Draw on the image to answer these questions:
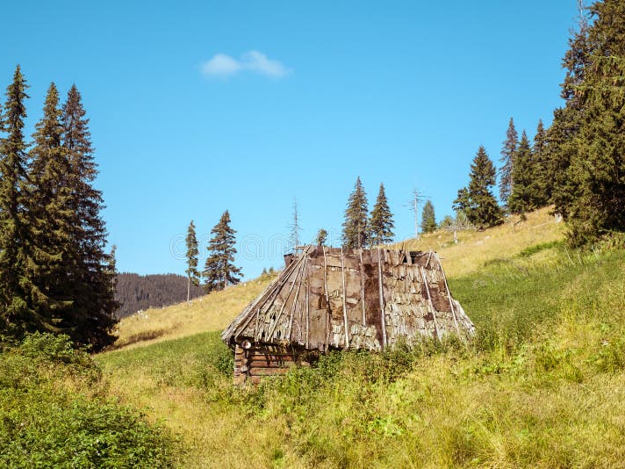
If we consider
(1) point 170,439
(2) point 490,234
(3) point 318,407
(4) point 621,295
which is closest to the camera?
(1) point 170,439

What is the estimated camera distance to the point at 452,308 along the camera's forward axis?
48.7 feet

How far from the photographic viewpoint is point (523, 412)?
7.11 metres

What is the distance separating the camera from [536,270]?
26.4 meters

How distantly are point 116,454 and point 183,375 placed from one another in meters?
7.16

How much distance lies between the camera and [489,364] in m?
10.4

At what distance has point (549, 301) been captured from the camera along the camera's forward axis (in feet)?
50.5

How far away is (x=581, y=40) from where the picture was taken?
31309 mm

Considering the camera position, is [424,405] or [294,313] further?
[294,313]

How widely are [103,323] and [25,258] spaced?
843 cm

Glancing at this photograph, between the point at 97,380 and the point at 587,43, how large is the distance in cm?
3170

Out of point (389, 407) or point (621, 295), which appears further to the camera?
point (621, 295)

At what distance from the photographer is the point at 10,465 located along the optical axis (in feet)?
21.3

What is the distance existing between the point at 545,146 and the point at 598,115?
82.7 ft

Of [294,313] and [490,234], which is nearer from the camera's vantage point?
[294,313]

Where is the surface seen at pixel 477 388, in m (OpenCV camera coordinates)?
(2.82, 2.63, 8.12)

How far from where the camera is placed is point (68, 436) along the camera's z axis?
7301 millimetres

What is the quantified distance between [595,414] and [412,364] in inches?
195

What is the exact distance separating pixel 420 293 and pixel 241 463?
921cm

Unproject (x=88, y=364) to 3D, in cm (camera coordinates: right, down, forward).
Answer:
(-704, 406, 1466)

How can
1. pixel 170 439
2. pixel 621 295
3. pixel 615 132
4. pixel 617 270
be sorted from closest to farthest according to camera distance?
pixel 170 439, pixel 621 295, pixel 617 270, pixel 615 132

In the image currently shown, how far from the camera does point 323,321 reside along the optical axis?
540 inches

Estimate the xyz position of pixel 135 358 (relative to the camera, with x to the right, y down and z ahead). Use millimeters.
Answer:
(-8597, 6039, 22764)
